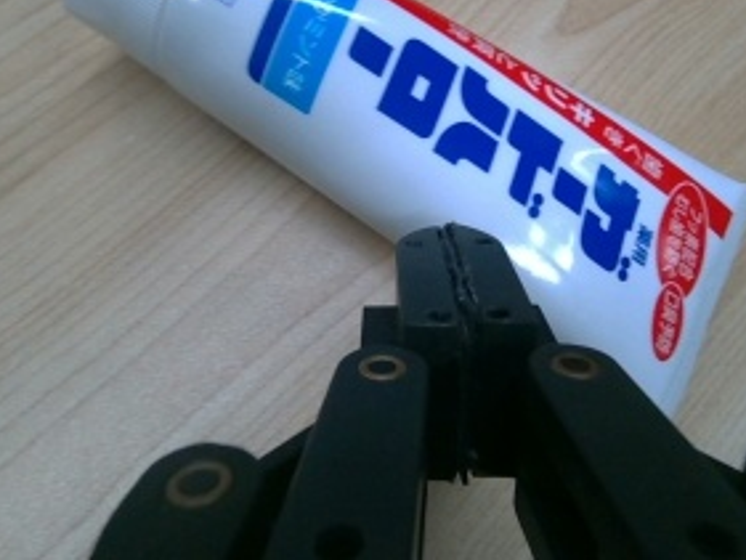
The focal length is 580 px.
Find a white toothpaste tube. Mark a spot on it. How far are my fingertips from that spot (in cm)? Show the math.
Where the fingertips would meet: at (431, 280), depth ~ 11.4 cm
White toothpaste tube: at (399, 112), depth ~ 11.1 cm
Ahead = object depth - fingertip depth = 11.1 - 11.4 = -0.3 cm
Right of the fingertips ~ -0.6 cm
Down from the fingertips ~ -3.2 cm
Total distance = sqrt(ahead**2 + right**2 + down**2) = sqrt((-0.3)**2 + (-0.6)**2 + (-3.2)**2) = 3.3 cm
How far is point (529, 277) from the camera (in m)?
0.109
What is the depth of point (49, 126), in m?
0.134
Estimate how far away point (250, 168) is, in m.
0.136
